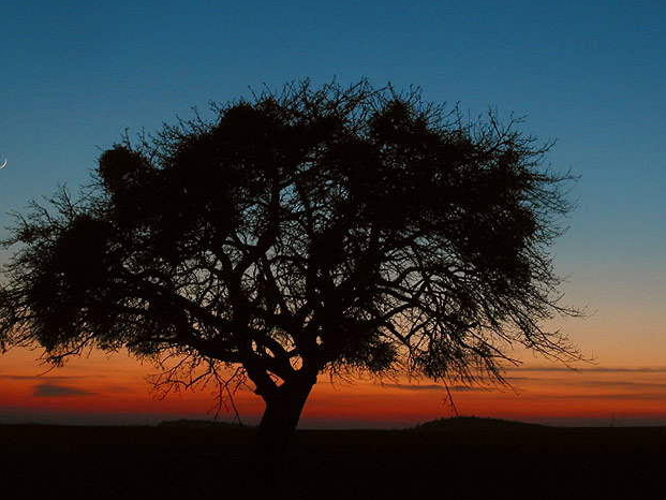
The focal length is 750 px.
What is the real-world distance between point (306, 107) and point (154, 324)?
20.3 ft

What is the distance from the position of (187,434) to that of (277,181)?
16429 millimetres

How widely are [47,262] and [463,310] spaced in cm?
964

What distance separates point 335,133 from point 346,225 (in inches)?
89.8

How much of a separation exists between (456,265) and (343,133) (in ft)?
12.9

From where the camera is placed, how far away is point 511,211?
17.3m

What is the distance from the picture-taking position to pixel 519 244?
1725cm

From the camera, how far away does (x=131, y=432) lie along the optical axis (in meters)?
29.8

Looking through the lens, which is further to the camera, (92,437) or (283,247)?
(92,437)

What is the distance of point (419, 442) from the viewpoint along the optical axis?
90.8ft

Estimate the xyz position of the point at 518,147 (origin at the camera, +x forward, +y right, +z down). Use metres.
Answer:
(17.60, 4.37, -2.41)

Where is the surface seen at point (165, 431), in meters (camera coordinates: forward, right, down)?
(30.38, -6.75, 7.33)

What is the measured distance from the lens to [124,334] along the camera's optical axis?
19.3 metres

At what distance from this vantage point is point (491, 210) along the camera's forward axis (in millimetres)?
16988

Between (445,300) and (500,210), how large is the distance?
245 centimetres

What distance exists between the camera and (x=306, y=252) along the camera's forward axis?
55.7 feet

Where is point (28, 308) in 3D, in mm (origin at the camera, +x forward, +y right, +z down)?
(17792, -7250, 1390)

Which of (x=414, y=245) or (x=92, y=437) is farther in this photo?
(x=92, y=437)

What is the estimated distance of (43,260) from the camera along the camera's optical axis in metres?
17.5

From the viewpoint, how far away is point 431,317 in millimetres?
16865
